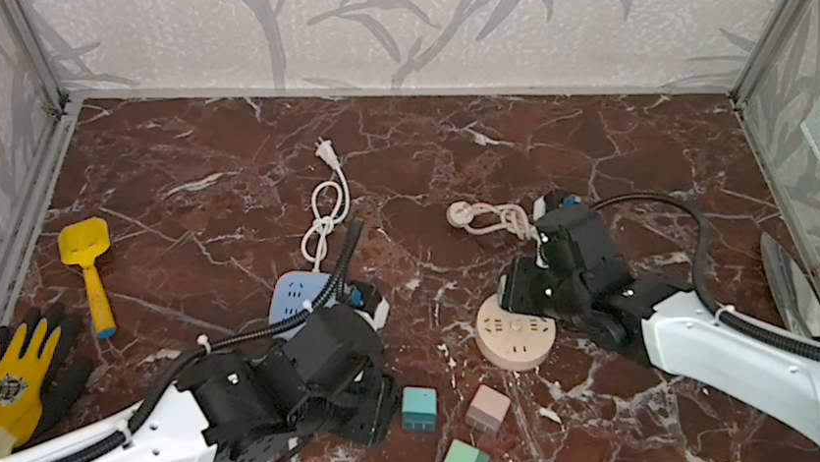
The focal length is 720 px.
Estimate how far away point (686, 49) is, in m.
1.229
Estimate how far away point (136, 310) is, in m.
0.982
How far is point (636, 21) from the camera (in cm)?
118.3
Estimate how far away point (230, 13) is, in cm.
115.7
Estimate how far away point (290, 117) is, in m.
1.218
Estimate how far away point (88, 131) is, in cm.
119.3
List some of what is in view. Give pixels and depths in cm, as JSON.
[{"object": "white power cord with plug", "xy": [330, 201], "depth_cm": 109.7}, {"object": "yellow toy shovel", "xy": [80, 244], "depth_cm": 102.6}]
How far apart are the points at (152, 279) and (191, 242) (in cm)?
7.6
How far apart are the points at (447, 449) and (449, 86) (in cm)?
64.2
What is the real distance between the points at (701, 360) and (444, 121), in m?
0.676
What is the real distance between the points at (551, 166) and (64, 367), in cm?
76.1
